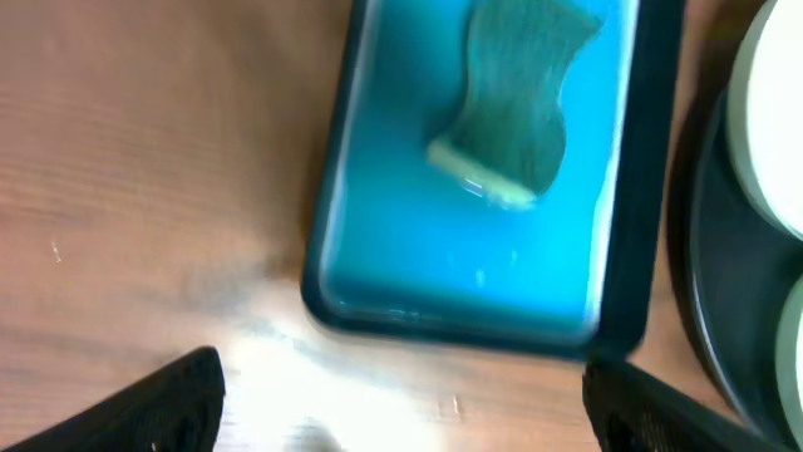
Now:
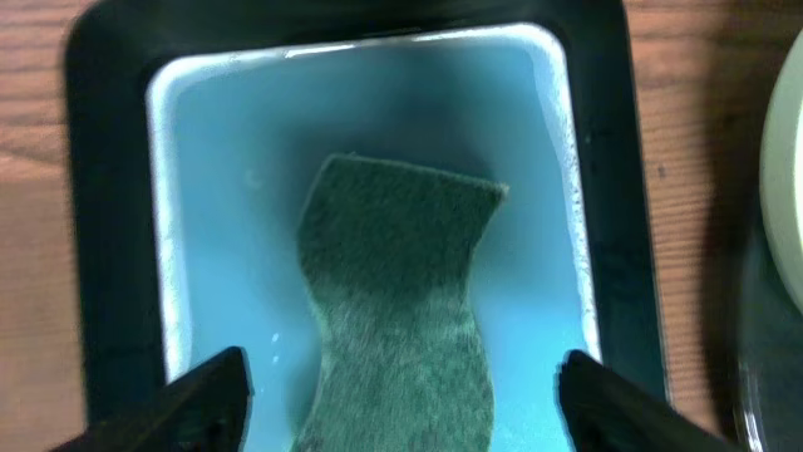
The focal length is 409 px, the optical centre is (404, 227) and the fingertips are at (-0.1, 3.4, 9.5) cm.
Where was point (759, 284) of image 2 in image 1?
[709, 157]
